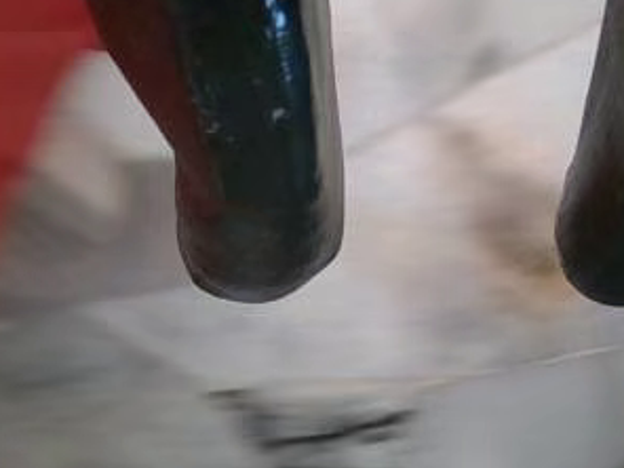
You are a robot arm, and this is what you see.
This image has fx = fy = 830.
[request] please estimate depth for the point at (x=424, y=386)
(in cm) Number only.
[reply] 84.2
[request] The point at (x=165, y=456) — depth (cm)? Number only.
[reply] 83.7
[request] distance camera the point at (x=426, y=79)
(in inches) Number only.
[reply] 28.8
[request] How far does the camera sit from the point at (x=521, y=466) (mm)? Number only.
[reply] 898
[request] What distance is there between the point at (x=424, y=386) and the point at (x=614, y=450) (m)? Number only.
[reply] 0.254
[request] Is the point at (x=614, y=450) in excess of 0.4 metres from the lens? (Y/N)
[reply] Y
